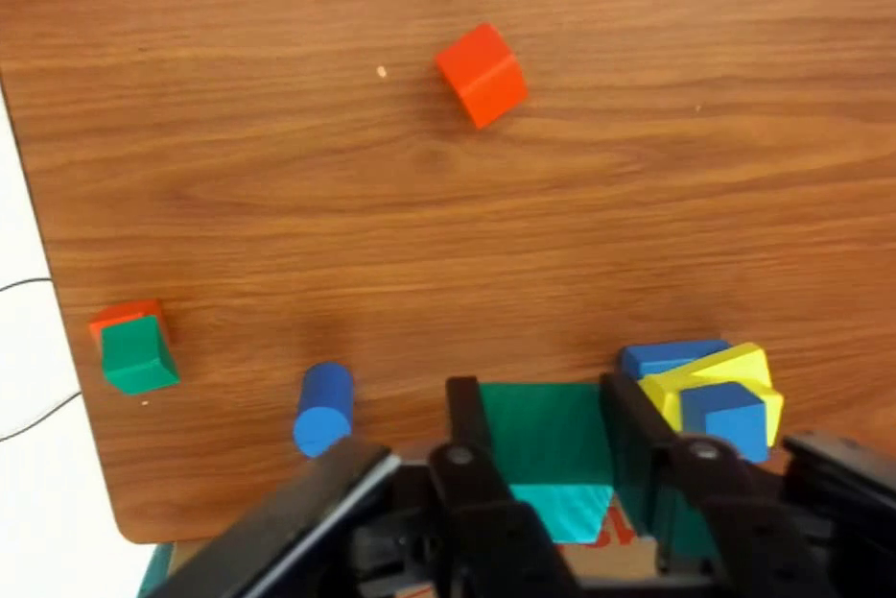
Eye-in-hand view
the blue cylinder camera distance (inches) ... 14
point-to-point distance the blue cylinder at (325, 401)–the green block at (137, 363) (inches) ... 4
